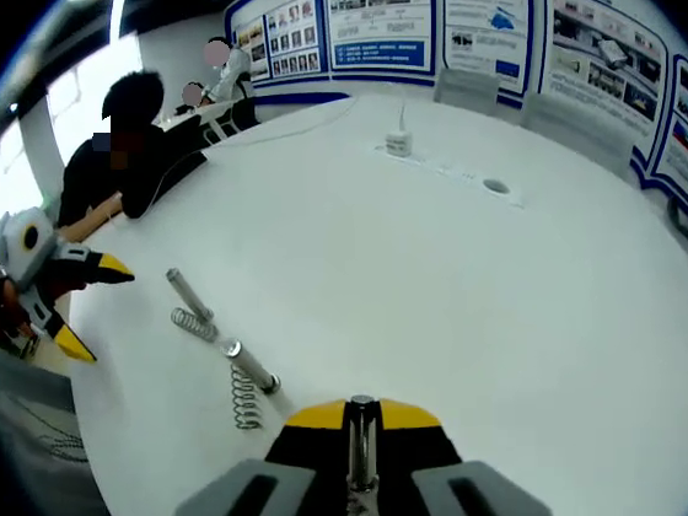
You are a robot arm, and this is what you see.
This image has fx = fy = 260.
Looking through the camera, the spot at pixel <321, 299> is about 0.206 metres away.
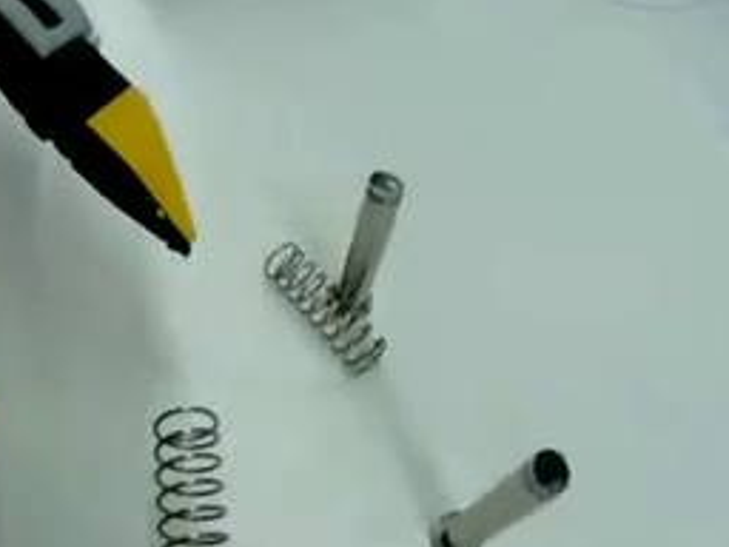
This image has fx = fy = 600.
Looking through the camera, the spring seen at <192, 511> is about 0.155 metres away.
